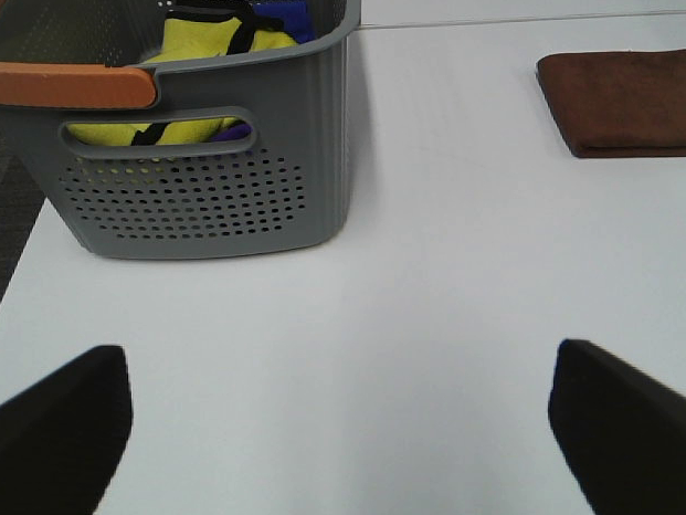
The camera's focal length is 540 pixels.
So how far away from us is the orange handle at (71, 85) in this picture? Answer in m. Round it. 0.29 meters
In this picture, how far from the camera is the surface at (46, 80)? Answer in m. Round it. 0.29 meters
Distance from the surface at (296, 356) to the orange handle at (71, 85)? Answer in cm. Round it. 22 centimeters
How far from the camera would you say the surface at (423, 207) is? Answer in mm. 466 millimeters
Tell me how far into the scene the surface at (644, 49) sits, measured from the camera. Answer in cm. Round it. 58 centimeters
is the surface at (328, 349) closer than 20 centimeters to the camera No
